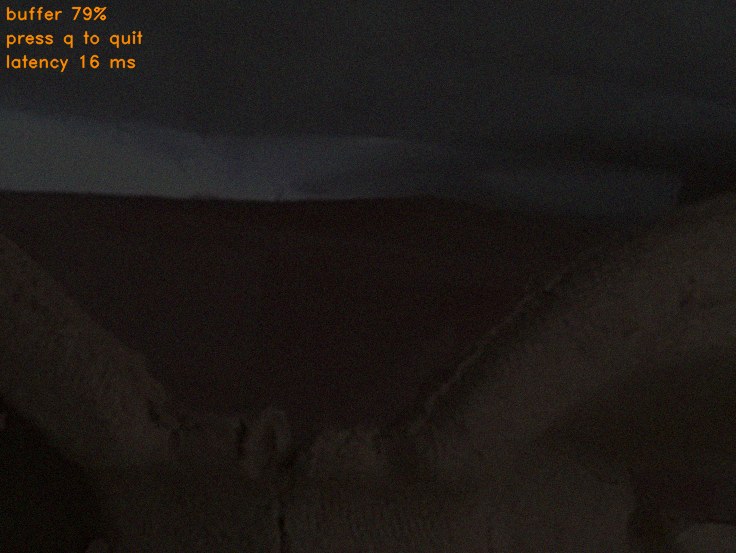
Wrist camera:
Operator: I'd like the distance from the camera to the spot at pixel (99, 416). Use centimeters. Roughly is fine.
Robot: 7 cm
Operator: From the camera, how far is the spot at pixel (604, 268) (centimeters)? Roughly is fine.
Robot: 7 cm
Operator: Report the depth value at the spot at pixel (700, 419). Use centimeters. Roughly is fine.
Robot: 9 cm
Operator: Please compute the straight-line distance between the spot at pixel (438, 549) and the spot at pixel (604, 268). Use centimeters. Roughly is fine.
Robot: 2 cm
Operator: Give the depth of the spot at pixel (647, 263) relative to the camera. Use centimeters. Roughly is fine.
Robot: 7 cm
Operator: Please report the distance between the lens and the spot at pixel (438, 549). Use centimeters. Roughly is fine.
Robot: 7 cm
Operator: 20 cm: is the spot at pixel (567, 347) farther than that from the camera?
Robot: No
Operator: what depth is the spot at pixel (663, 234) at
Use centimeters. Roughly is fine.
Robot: 7 cm
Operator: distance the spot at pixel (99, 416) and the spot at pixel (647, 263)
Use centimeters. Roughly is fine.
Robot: 4 cm
